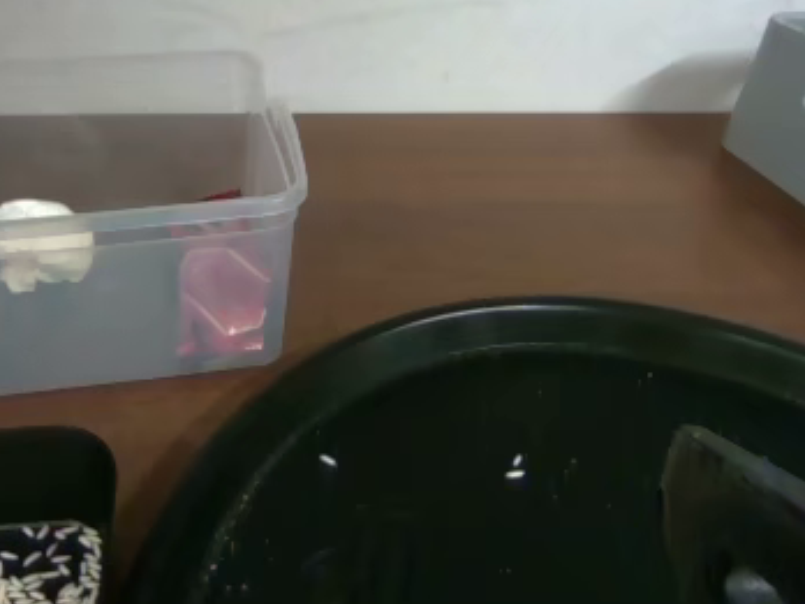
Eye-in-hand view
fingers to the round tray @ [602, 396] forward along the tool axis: 20.0 centimeters
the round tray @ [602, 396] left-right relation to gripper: right
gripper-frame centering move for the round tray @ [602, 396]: 13.8 centimeters to the right, then 15.8 centimeters down
